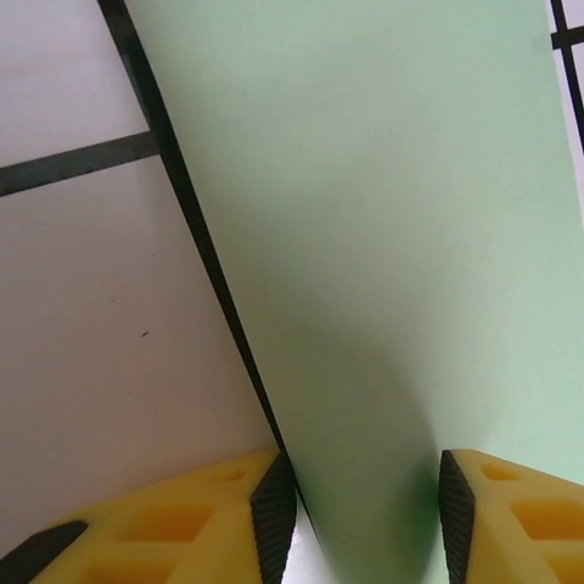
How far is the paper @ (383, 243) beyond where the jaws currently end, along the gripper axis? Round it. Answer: 1 inch
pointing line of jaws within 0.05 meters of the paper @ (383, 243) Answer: yes
